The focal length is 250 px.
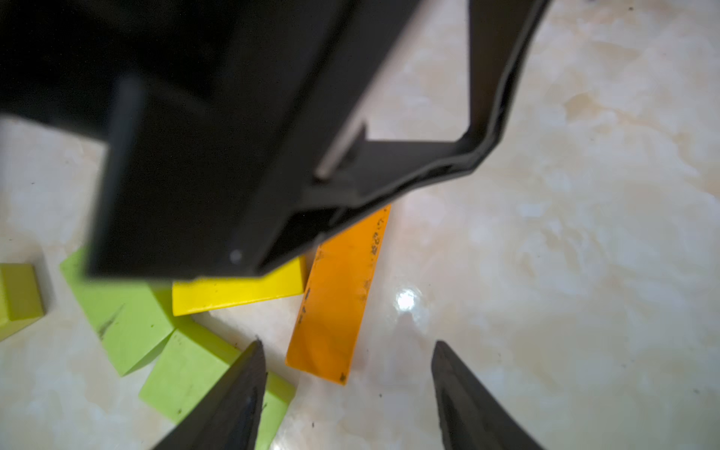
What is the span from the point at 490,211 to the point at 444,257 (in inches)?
1.37

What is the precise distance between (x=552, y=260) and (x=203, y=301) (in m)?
0.17

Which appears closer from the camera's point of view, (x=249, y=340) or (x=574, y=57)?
(x=249, y=340)

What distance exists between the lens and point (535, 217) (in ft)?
0.44

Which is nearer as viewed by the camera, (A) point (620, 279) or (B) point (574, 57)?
(A) point (620, 279)

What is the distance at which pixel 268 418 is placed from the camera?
0.344ft

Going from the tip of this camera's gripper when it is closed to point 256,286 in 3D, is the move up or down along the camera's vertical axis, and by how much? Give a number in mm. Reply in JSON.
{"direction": "up", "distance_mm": 21}

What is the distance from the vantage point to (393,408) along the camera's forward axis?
0.387 feet

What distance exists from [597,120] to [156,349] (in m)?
0.26

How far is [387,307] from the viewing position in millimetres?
127

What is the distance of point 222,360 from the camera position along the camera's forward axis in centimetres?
11.2

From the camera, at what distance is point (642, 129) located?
5.60 inches

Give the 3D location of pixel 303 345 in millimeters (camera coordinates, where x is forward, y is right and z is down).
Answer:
(111, -22, 53)

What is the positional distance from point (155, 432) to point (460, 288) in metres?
0.16

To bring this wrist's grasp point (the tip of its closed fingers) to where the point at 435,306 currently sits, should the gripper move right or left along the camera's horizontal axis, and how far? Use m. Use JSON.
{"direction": "right", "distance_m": 0.041}

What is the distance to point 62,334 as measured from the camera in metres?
0.13

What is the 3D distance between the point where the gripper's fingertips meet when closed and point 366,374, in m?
0.03

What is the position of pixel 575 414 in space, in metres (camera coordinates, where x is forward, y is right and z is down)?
(0.116, 0.103, 0.085)

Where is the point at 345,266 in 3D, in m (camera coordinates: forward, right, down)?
(0.117, -0.003, 0.021)

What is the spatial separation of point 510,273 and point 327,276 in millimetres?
94

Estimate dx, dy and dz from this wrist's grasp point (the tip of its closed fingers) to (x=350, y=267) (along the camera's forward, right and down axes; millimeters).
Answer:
(22, -2, -29)

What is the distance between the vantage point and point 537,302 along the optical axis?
0.413 ft

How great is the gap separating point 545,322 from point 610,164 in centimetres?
9.1

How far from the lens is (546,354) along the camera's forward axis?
121mm

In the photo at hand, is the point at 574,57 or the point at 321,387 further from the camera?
the point at 574,57
